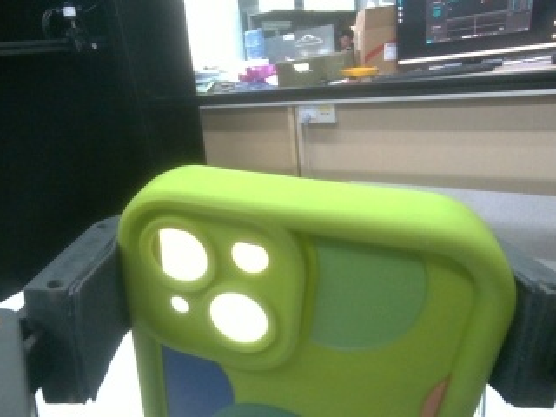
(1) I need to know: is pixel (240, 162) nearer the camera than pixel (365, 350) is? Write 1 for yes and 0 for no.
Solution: 0
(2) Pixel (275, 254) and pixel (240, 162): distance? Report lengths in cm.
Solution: approx. 196.0 cm
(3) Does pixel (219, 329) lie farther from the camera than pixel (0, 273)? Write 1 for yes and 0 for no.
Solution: 0
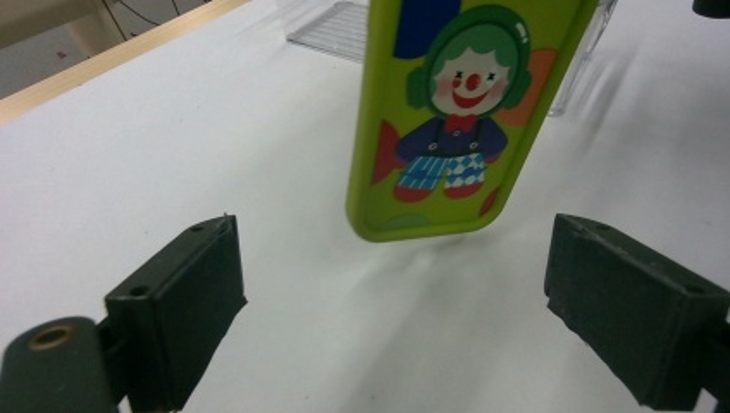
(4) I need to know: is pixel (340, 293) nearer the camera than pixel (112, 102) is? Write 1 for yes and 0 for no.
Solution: 1
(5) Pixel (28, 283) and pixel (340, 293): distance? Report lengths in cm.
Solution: approx. 16.7 cm
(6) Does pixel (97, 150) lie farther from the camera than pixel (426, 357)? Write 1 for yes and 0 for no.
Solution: 1
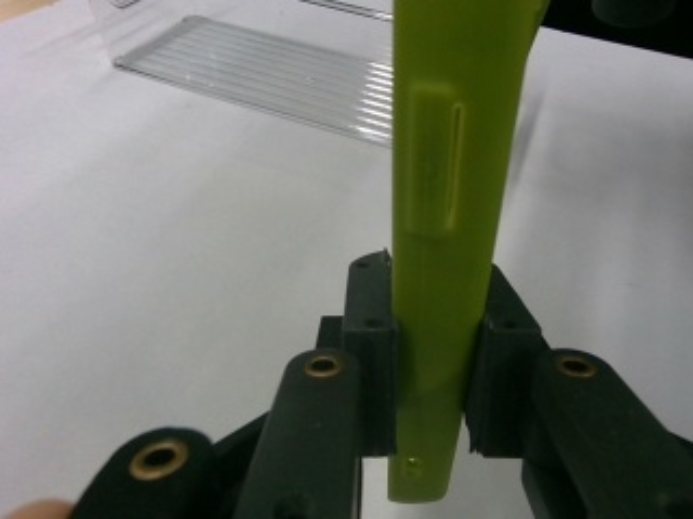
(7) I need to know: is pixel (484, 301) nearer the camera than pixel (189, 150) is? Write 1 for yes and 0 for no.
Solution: 1
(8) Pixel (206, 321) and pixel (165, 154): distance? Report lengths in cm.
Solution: approx. 11.6 cm
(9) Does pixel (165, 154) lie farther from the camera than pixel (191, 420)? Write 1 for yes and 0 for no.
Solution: 1
